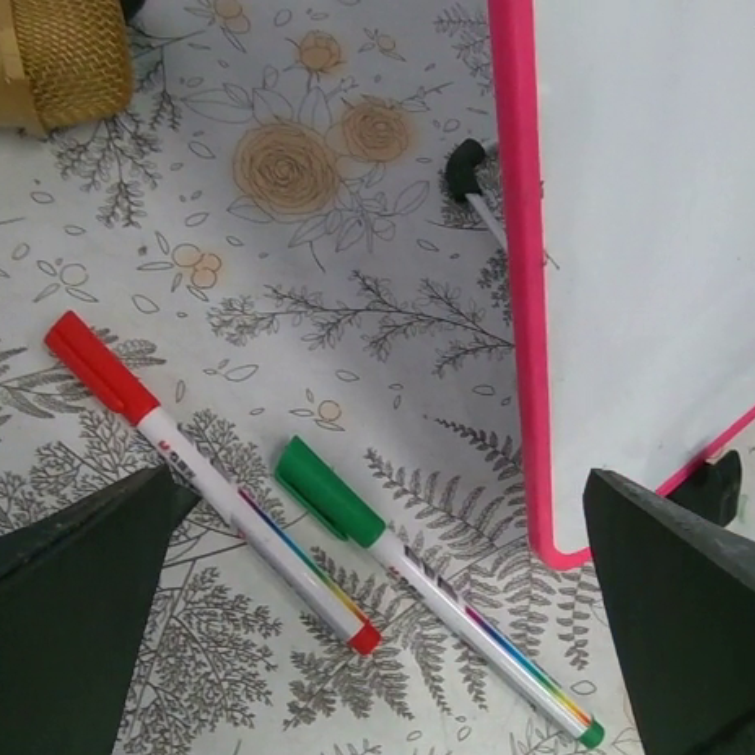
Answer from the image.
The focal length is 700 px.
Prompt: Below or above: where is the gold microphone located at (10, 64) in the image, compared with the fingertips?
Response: Above.

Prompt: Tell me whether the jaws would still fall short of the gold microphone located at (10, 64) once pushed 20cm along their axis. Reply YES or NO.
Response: NO.

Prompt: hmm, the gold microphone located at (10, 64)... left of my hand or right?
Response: Left.

